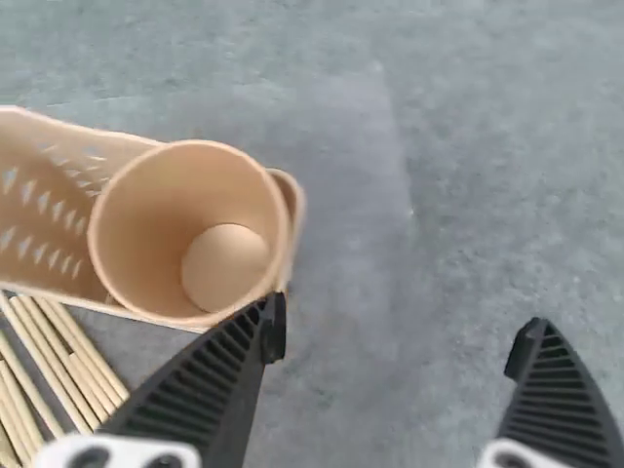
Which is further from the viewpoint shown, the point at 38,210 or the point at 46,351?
the point at 46,351

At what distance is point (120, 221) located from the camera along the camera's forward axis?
0.569ft

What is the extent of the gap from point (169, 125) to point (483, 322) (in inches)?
11.91

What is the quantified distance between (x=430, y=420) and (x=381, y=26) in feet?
1.142

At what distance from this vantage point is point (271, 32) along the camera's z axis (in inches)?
15.86

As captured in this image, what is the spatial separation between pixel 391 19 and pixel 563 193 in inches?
8.89

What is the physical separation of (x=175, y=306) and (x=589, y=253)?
348mm

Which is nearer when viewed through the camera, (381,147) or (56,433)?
(56,433)

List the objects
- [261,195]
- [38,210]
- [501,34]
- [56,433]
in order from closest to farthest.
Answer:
[261,195], [38,210], [56,433], [501,34]

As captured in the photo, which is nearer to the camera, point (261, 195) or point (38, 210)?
point (261, 195)

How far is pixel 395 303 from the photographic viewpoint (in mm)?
348

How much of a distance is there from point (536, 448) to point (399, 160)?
0.321 metres

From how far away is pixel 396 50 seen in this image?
41.3 centimetres

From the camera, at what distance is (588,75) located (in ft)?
1.411

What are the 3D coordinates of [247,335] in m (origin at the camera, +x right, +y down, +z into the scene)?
(-0.019, 0.026, 0.111)

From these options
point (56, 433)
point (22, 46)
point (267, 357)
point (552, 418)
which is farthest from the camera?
point (22, 46)

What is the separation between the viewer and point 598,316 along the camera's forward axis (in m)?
0.364

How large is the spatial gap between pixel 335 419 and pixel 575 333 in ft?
0.677

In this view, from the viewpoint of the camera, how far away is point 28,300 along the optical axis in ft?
1.047

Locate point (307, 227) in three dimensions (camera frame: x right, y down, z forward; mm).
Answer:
(-12, -6, 357)

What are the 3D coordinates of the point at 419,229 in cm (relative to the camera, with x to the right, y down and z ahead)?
(8.2, -0.4, 36.7)

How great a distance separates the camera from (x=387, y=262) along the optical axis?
0.356 meters

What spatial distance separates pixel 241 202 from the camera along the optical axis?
20.5cm
